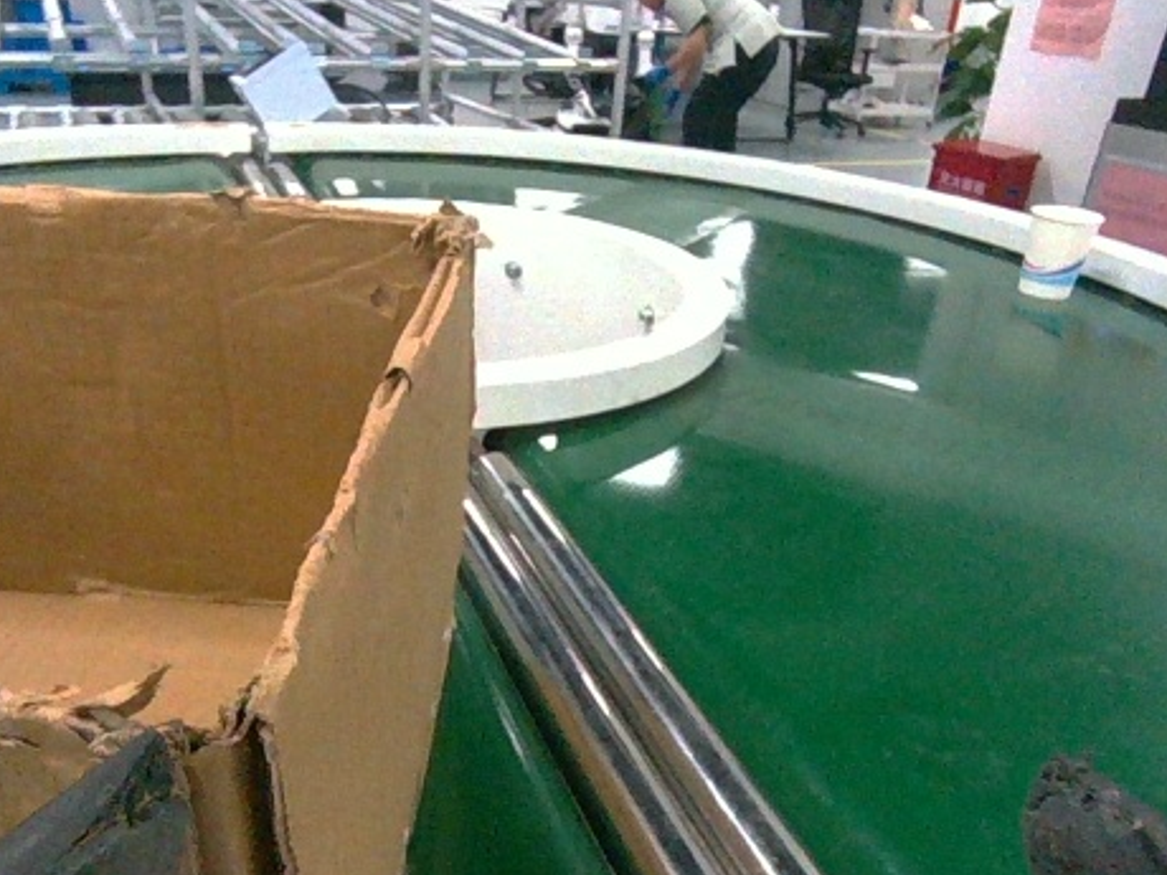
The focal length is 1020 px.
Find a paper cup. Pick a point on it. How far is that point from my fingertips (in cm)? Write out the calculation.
Where the fingertips would meet: at (598, 770), depth ≈ 10.1 cm
Paper cup: at (1064, 229), depth ≈ 105.4 cm
Forward = object depth - fingertip depth = 105.4 - 10.1 = 95.3 cm
Right of the fingertips ≈ 57.1 cm
Down from the fingertips ≈ -34.7 cm
Total distance = √(forward² + right² + down²) = √(95.3² + 57.1² + (-34.7)²) = 116.4 cm
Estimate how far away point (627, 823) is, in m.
0.409
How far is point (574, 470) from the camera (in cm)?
68.4
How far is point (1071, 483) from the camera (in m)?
0.720
